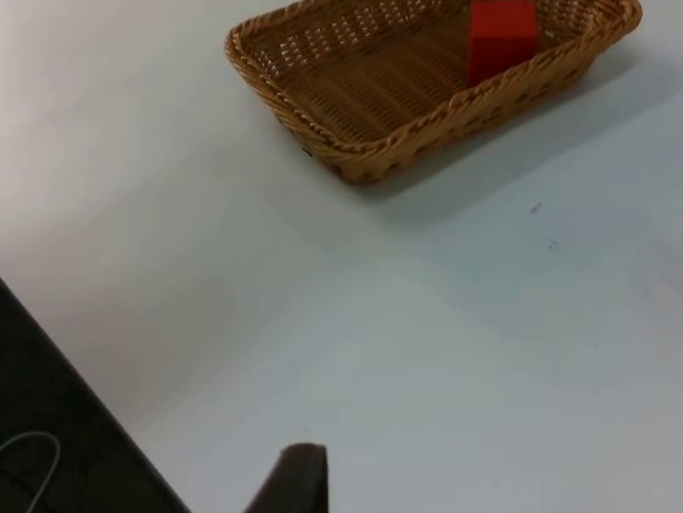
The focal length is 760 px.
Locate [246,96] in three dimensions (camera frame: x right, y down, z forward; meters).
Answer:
(-0.081, -0.137, 0.667)

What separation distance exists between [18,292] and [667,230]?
445mm

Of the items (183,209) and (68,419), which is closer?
(183,209)

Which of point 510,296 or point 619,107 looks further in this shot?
point 619,107

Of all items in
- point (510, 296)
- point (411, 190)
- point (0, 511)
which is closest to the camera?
point (510, 296)

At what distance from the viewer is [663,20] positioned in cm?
69.7

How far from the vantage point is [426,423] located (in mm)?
435

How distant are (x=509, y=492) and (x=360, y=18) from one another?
420 mm

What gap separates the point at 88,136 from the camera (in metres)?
0.645

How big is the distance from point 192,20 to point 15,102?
183 mm

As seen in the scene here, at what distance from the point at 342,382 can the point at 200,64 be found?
373 mm

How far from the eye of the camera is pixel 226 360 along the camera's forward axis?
47.7cm

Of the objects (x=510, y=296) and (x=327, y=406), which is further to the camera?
(x=510, y=296)

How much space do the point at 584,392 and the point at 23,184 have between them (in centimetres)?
44.3

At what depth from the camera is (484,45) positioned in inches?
23.08

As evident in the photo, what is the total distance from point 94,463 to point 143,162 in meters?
0.823

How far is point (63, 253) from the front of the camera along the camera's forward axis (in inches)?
21.77

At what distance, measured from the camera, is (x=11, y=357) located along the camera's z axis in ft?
4.727

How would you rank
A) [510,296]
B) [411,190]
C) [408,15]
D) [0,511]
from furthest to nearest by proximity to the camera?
[0,511]
[408,15]
[411,190]
[510,296]

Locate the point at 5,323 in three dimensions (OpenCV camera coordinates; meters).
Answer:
(-0.646, 0.130, 1.498)

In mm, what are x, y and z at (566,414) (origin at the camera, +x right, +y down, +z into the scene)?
(129, 90, 433)

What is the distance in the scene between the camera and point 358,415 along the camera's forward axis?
0.442m

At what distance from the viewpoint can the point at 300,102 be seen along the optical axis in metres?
0.632
